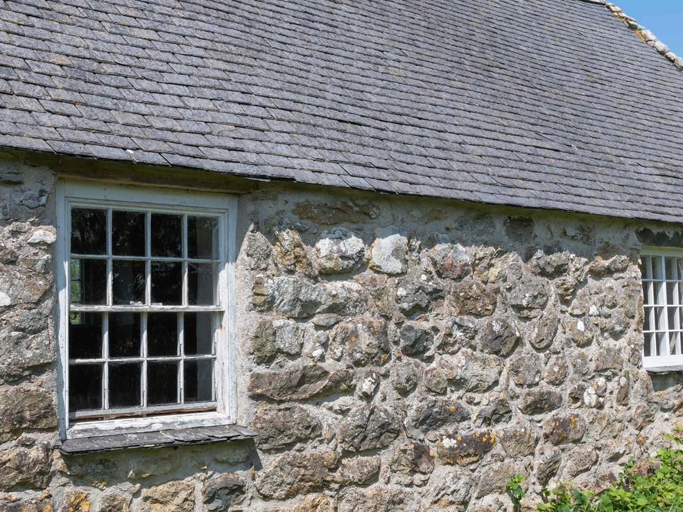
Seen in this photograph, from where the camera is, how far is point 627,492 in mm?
7494

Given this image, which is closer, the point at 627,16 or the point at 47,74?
the point at 47,74

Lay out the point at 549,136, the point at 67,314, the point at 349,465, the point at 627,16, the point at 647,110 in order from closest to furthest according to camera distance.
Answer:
1. the point at 67,314
2. the point at 349,465
3. the point at 549,136
4. the point at 647,110
5. the point at 627,16

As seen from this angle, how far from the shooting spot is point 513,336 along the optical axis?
6887 mm

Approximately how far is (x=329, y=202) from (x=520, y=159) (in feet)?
7.68

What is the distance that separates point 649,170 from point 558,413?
3.05 m

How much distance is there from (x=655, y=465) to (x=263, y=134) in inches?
189

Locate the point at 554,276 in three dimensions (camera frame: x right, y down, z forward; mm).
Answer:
(1707, 162, 7273)

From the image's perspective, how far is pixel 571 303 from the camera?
740 centimetres

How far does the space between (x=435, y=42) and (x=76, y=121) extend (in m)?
4.91

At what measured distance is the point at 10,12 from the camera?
5.52 m

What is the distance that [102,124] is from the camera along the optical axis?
196 inches

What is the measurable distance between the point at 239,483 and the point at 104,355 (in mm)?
1090

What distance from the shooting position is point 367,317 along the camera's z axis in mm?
5991

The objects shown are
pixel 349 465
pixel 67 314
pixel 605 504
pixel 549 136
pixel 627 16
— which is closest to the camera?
pixel 67 314

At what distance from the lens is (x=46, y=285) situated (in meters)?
4.68

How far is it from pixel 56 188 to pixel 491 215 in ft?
10.9

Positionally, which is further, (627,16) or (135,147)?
(627,16)

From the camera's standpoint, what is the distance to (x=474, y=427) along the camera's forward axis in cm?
657

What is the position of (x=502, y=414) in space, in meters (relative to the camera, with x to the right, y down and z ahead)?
(1.20, 1.19, 6.77)

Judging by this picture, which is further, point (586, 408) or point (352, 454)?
point (586, 408)

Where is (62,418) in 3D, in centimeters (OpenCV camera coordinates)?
(-149, 86, 473)

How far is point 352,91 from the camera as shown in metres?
7.09
